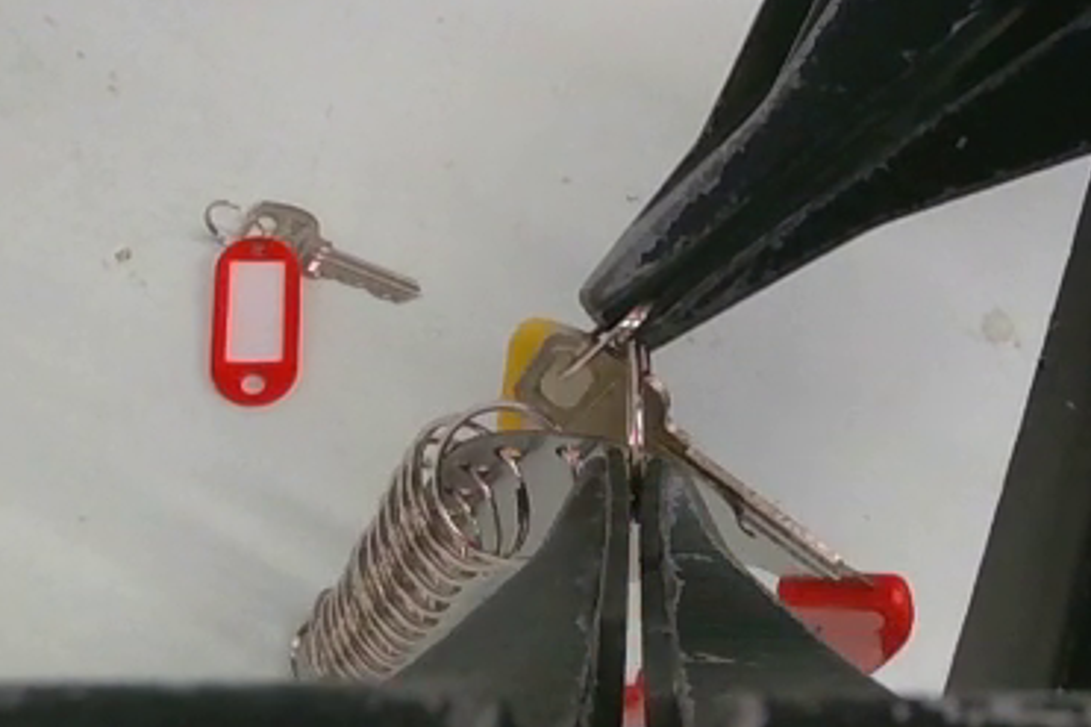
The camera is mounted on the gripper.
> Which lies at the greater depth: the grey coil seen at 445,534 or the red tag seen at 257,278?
the red tag
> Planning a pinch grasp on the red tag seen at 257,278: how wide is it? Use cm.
2.1 centimeters
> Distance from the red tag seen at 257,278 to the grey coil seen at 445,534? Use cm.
15.6 centimeters
